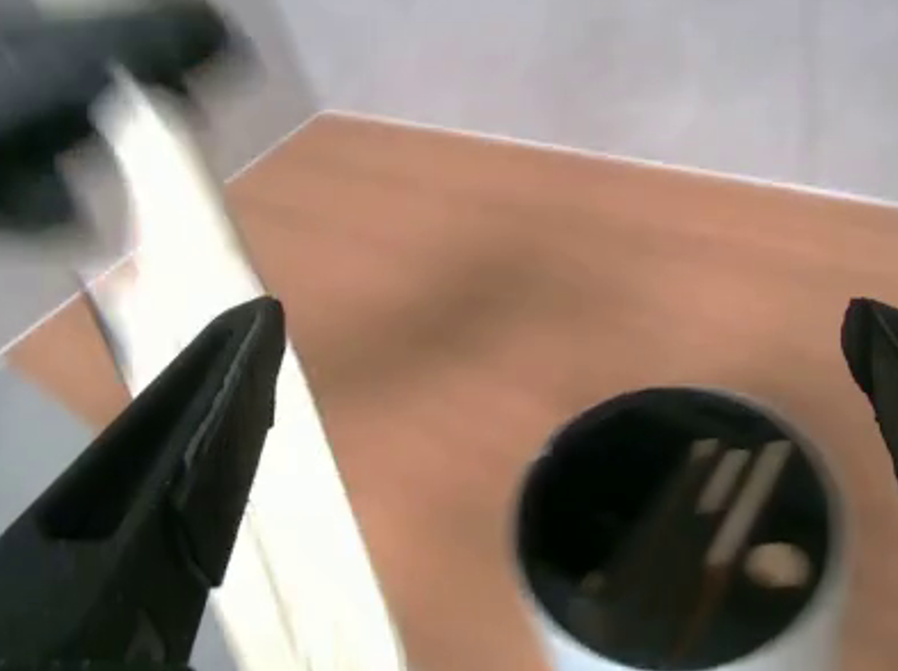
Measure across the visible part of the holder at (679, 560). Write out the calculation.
Physical span ~ 14.1 cm
Edge pixels: (517, 560), (846, 560)
Span in pixels = 846 - 517 = 329 px
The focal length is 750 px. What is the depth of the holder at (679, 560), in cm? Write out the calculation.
Distance = focal length * physical span / span in pixels = 750 * 14.1 / 329 = 32.1 cm
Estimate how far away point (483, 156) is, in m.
1.04
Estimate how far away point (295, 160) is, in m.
1.17
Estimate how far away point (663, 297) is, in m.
0.74
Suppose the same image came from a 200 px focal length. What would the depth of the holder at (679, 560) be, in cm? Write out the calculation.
Distance = focal length * physical span / span in pixels = 200 * 14.1 / 329 = 8.6 cm
